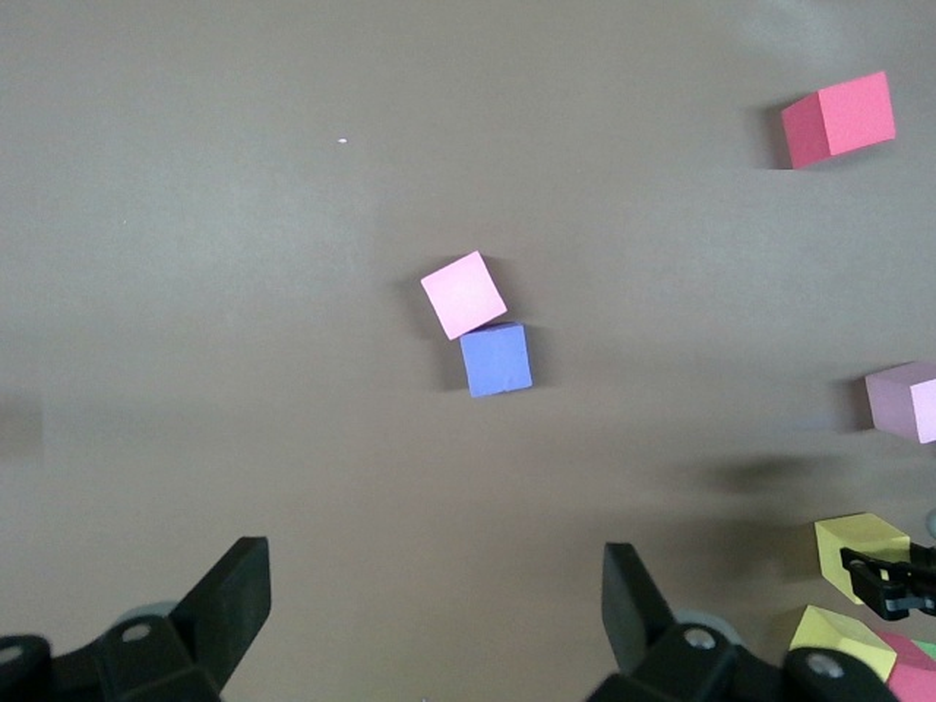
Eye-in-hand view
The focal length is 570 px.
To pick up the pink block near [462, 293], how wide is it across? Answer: 5.8cm, roughly.
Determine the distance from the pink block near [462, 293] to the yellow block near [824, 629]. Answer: approx 52.2cm
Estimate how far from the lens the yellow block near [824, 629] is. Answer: About 59.6cm from the camera.
